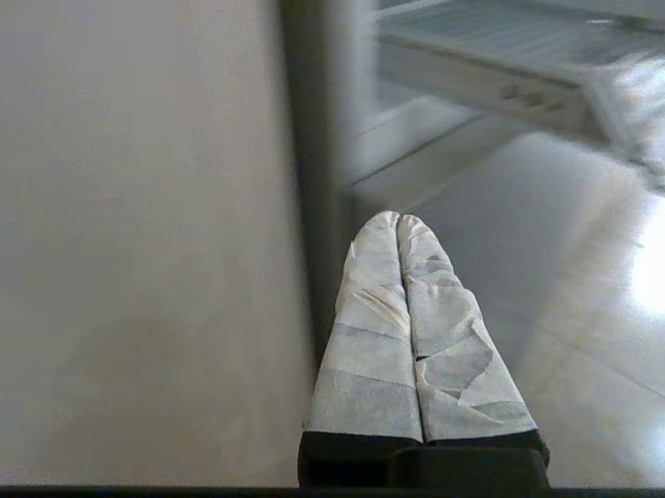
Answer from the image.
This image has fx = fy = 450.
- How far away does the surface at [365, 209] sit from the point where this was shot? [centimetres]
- 42.2cm
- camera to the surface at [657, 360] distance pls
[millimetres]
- 1213mm
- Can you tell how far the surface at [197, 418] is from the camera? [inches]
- 16.7in
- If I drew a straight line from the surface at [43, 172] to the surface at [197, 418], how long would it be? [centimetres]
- 27.0cm
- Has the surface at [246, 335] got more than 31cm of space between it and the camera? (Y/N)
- Y
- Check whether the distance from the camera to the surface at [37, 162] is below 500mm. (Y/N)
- Y
